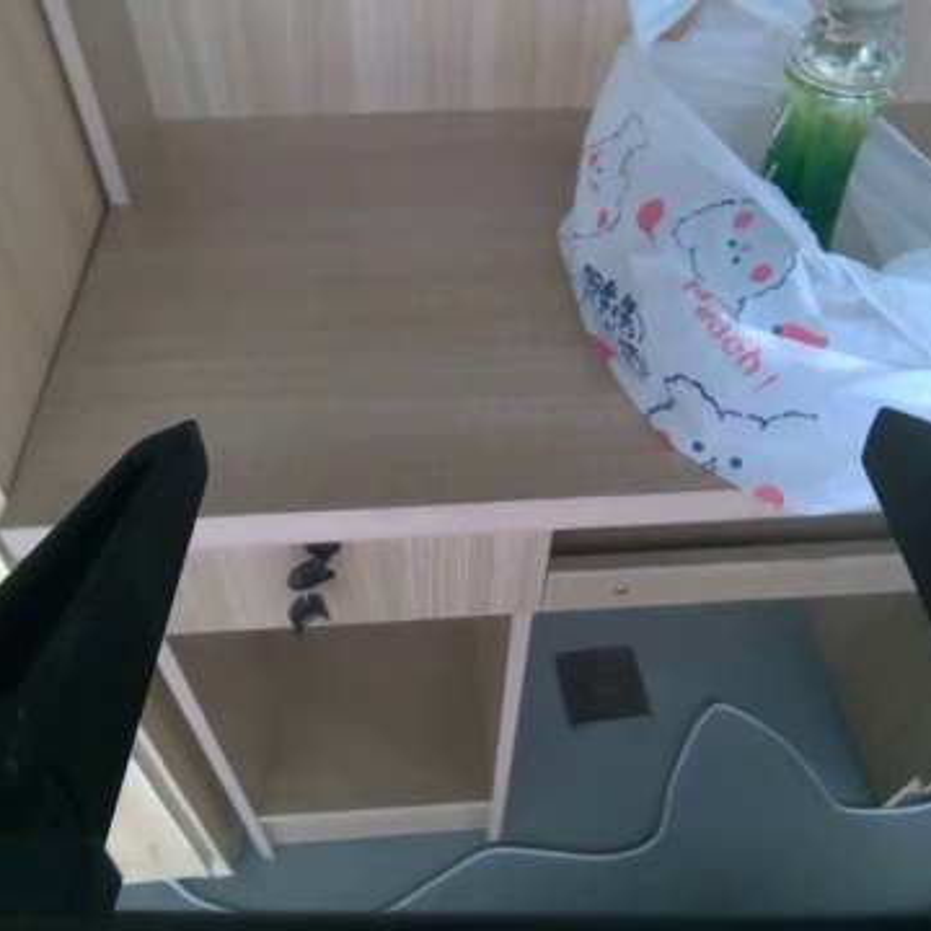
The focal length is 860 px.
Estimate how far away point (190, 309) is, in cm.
58.2
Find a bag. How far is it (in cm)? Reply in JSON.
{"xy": [766, 334], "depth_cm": 42.8}
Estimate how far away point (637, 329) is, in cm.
49.2
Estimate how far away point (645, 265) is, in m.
0.480
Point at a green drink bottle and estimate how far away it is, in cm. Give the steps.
Location: (852, 42)
Edges: (782, 94), (869, 126)
Size in the image = sqrt((869 - 782)**2 + (126 - 94)**2) = 93 px
Real size ~ 5.4 cm
Distance from the camera = focal length * real size / size in the image = 860 * 5.4 / 93 = 49.9 cm
